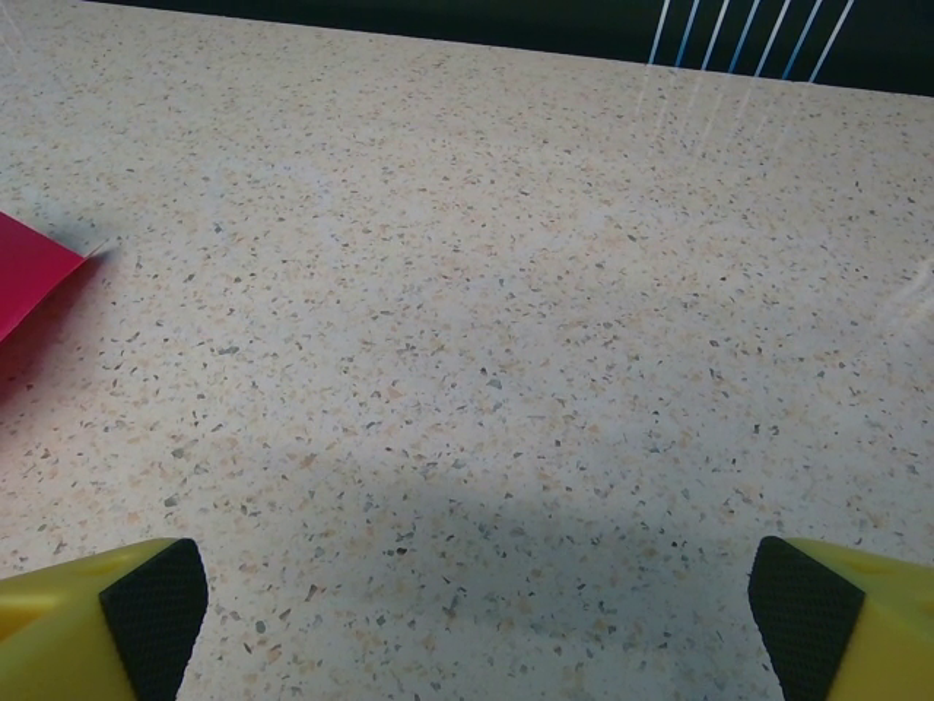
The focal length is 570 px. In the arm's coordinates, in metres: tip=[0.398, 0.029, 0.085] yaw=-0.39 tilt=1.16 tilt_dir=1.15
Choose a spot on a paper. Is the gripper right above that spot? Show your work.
Paper: at (37, 263)
Where the gripper would land: (463, 671)
Error right in the image ≈ -0.168 m
Error up in the image ≈ 0.137 m
Image right, in the arm's axes = (cos(yaw), sin(yaw)) = (cos(-0.39), sin(-0.39)) = (0.925, -0.380)
Image up, in the arm's axes = (-sin(yaw), cos(yaw)) = (0.380, 0.925)
Move = error right × image right + error up × image up = -0.168 × (0.925, -0.380) + 0.137 × (0.380, 0.925) = (-0.103, 0.191) m
New position = tip + move = (0.398, 0.029) + (-0.103, 0.191) = (0.295, 0.220) m
Length of the move = √((-0.103)² + 0.191²) = 0.217 m
Lined up (within 0.02 m)? 0.217 ≥ 0.02, so no
